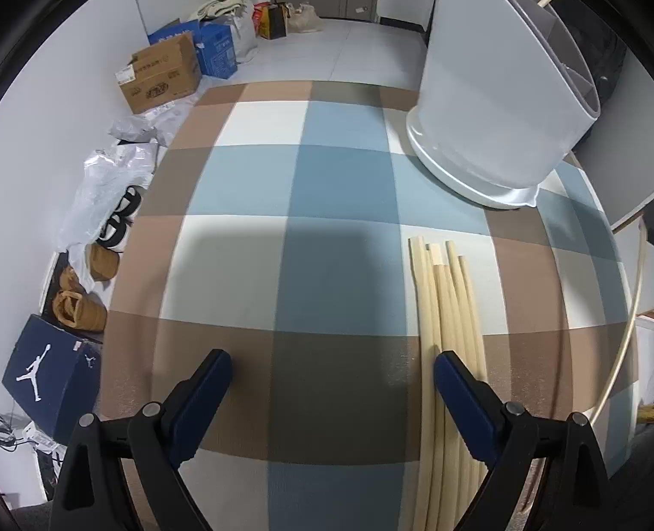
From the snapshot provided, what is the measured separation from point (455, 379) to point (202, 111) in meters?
0.263

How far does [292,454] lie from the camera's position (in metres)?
0.094

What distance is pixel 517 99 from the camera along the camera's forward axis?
0.079 meters

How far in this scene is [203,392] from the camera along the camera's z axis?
7.9 centimetres

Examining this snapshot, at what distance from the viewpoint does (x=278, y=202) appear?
0.484 ft

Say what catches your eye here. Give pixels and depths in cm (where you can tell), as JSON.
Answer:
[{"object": "checked table", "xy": [333, 185], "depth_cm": 15.4}, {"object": "grey divided utensil holder", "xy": [504, 99], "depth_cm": 8.4}, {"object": "single chopstick", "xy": [632, 313]}, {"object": "blue shoe box", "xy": [50, 377]}]

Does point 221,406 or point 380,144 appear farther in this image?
point 380,144

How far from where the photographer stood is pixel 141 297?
120 mm

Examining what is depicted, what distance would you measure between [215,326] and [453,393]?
111mm

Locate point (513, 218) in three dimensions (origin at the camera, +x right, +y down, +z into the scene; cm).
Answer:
(13.3, -3.7, 15.3)

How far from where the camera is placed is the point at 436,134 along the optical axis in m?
0.136

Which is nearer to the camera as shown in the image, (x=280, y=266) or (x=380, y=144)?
(x=280, y=266)

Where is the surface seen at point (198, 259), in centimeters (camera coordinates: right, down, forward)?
(-6.9, -0.4, 13.1)

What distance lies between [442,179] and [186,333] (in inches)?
6.82

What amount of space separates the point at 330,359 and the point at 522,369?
111 mm

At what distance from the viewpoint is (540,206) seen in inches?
6.32

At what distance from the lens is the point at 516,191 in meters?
0.138
